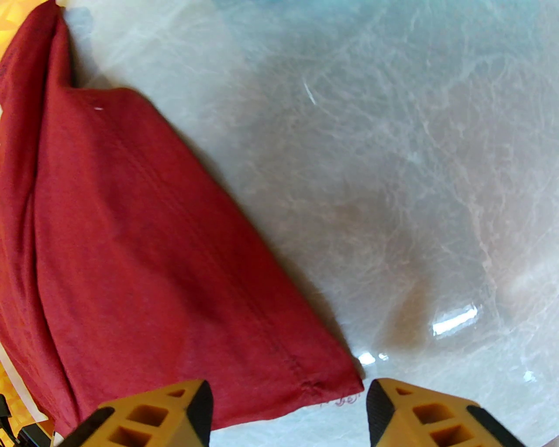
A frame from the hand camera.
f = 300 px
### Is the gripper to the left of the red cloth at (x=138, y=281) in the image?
No

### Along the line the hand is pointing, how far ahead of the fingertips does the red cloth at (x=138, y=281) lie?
Roughly 0.038 m ahead of the tips.

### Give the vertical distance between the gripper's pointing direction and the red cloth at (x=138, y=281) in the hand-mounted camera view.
Shift 0.014 m up to line up.

